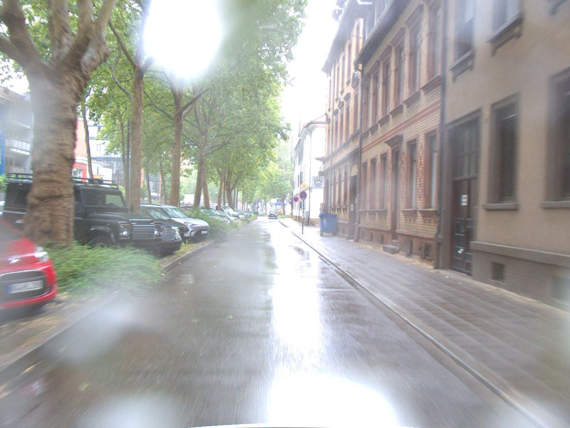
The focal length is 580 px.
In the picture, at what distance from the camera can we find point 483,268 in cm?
1202

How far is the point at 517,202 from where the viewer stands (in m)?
11.1

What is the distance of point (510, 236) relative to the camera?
35.4 feet

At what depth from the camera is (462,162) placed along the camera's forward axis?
46.8 feet

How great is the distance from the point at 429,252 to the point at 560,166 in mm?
7240

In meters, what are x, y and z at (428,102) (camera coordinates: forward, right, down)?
(16.52, 4.12, -3.04)

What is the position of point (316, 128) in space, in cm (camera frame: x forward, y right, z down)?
(5751, 314, -809)

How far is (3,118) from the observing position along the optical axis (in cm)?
5560

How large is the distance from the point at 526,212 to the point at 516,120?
1910 millimetres

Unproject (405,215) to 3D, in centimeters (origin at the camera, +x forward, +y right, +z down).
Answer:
(1903, 397, 5)

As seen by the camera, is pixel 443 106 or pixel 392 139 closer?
pixel 443 106

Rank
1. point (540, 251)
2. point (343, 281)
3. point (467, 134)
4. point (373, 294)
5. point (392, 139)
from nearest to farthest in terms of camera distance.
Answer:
point (540, 251), point (373, 294), point (343, 281), point (467, 134), point (392, 139)

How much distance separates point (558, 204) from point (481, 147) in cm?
350

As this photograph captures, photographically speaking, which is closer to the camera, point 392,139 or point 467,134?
point 467,134

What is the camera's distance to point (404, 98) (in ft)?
63.3

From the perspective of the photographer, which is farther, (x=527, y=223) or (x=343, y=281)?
(x=343, y=281)

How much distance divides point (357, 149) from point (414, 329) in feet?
66.1

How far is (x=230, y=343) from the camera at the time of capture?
7.00m

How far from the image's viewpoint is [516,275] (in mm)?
10469

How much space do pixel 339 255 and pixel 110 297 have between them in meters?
11.4

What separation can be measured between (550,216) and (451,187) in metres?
5.32

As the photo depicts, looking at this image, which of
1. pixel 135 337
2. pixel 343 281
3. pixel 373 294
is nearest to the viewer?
pixel 135 337

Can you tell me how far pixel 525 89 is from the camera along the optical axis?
10.3 m
